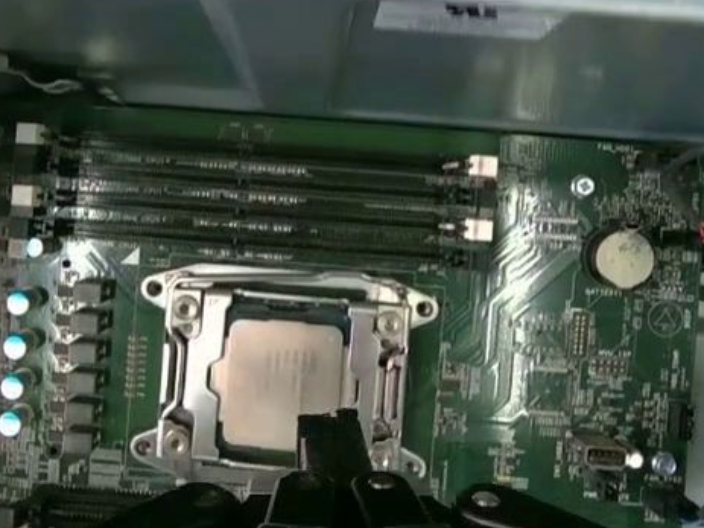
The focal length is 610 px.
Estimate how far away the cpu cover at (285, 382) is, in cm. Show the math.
True size ~ 8.1 cm
Endpoints: (166, 375), (404, 389)
Size in the image = sqrt((404 - 166)**2 + (389 - 375)**2) = 238 px
Distance from the camera = focal length * true size / size in the image = 610 * 8.1 / 238 = 20.8 cm
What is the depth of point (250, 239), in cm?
20.9
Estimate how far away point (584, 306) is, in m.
0.21
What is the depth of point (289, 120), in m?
0.21
